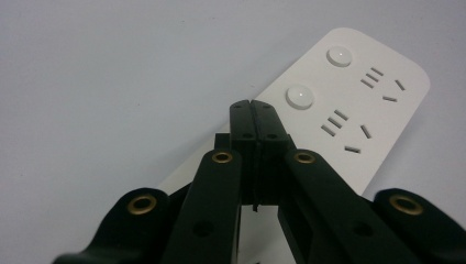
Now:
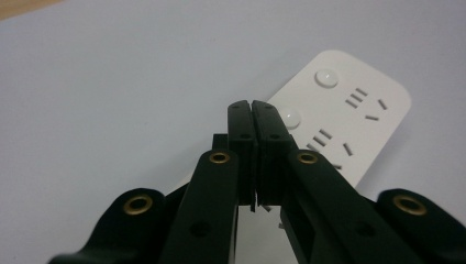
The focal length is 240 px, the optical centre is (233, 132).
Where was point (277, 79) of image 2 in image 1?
[282, 61]
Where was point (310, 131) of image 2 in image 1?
[324, 112]
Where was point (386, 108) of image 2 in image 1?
[404, 89]
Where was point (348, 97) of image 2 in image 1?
[364, 76]
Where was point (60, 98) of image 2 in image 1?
[41, 77]
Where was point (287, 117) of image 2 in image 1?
[299, 96]
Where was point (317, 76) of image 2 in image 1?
[329, 54]
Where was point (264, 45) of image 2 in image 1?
[267, 25]
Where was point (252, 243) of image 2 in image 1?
[265, 235]
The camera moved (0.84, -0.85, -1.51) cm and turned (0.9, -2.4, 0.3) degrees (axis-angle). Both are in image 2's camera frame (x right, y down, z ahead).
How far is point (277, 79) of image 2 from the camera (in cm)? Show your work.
Match in image 1: (282, 61)
Lens distortion: small
Without the rotation = (282, 61) rotated by (-0.9, 2.4, -0.3) degrees = (292, 64)
Parallax in x = 292 - 277 = 15 px
Pixels from centre = 292 - 233 = 59 px
Depth = (focal length × move right - pixels from centre × move ahead) / parallax = (240 × 0.84 - 59 × (-1.51)) / 15 = (201.6 - (-89.09)) / 15 = 290.69 / 15 = 19.4 cm
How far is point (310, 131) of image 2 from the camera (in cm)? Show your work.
Match in image 1: (324, 112)
Lens distortion: small
Without the rotation = (324, 112) rotated by (-0.9, 2.4, -0.3) degrees = (335, 115)
Parallax in x = 335 - 310 = 25 px
Pixels from centre = 335 - 233 = 102 px
Depth = (focal length × move right - pixels from centre × move ahead) / parallax = (240 × 0.84 - 102 × (-1.51)) / 25 = (201.6 - (-154.02)) / 25 = 355.62 / 25 = 14.2 cm
